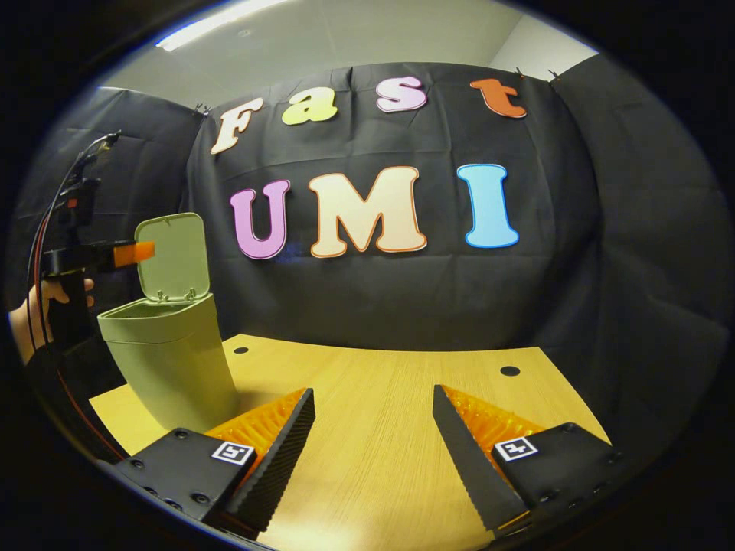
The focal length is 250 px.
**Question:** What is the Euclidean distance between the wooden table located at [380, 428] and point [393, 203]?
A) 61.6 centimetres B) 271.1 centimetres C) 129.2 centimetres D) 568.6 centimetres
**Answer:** A) 61.6 centimetres

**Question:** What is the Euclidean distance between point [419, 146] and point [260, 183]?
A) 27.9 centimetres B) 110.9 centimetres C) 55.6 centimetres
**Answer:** C) 55.6 centimetres

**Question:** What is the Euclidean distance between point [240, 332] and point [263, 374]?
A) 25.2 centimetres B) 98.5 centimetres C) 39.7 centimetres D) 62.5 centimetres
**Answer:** C) 39.7 centimetres

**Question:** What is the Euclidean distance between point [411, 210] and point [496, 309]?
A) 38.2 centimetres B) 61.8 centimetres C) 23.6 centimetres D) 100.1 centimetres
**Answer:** A) 38.2 centimetres

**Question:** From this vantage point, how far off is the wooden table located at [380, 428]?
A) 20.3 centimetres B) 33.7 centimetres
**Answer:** B) 33.7 centimetres

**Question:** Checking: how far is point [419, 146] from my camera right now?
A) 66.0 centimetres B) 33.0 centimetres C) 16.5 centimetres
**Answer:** A) 66.0 centimetres

